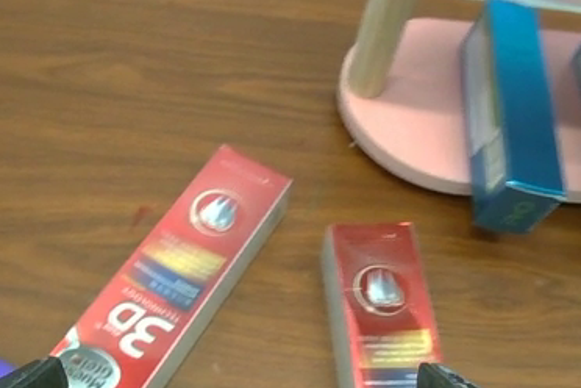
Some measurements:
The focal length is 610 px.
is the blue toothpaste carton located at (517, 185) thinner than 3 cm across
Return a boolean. False
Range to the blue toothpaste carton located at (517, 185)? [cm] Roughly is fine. 38 cm.
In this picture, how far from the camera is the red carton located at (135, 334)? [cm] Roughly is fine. 35 cm.
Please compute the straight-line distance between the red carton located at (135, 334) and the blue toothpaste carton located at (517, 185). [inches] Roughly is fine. 10 in.
